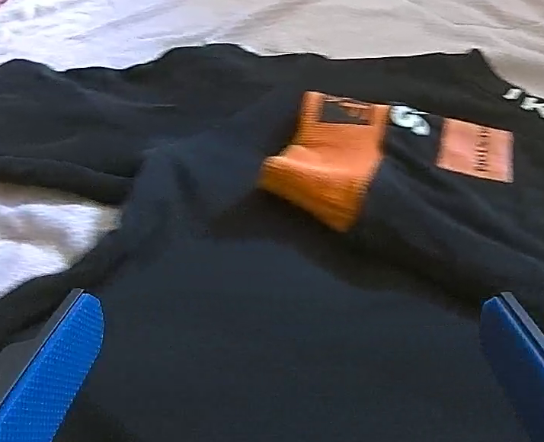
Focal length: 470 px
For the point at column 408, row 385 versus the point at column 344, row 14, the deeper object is the point at column 344, row 14.
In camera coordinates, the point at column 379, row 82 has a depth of 292 mm.
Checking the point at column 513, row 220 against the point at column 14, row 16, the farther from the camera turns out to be the point at column 14, row 16.
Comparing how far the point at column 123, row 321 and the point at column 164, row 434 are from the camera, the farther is the point at column 123, row 321.
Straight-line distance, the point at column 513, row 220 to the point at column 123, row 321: 187 mm.
